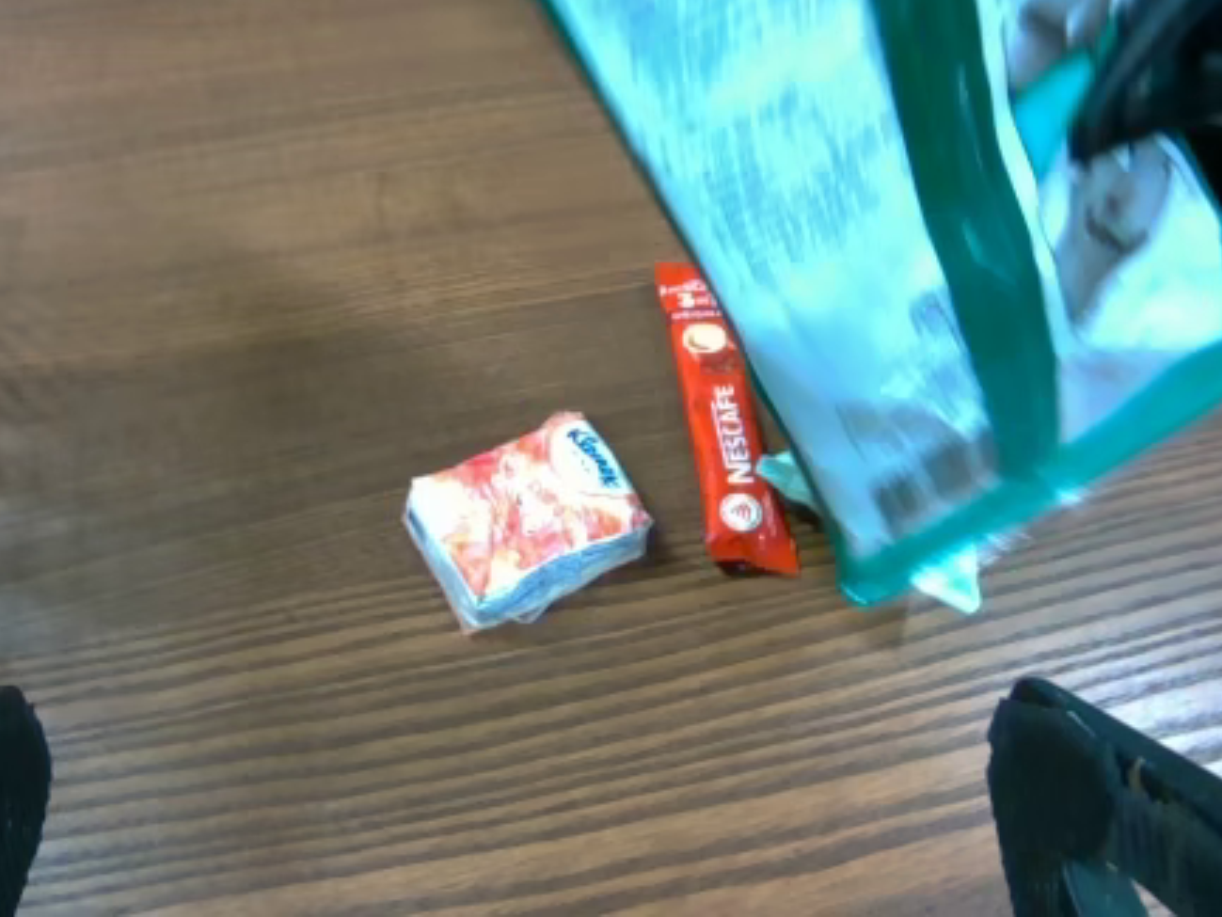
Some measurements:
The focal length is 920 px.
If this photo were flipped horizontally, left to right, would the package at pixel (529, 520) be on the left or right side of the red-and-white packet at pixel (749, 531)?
right
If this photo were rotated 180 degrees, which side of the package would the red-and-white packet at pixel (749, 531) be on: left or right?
left
